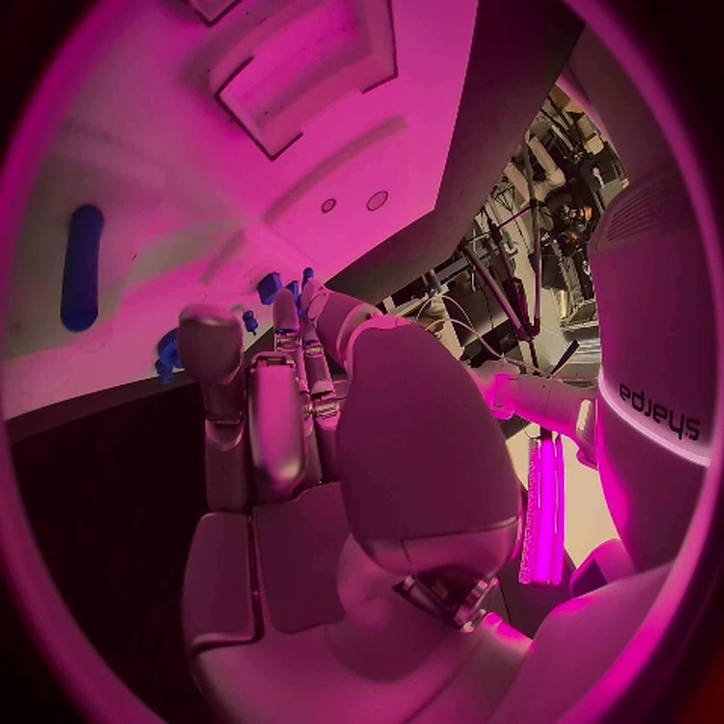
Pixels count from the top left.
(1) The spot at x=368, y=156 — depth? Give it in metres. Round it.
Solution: 0.11 metres
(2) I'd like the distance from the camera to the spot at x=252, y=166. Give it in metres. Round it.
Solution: 0.08 metres
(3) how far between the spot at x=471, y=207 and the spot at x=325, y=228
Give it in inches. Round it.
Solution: 12 inches
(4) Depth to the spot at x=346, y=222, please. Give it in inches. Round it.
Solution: 7 inches
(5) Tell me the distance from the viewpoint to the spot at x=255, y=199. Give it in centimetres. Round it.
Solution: 10 centimetres
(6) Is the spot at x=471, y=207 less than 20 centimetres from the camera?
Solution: no
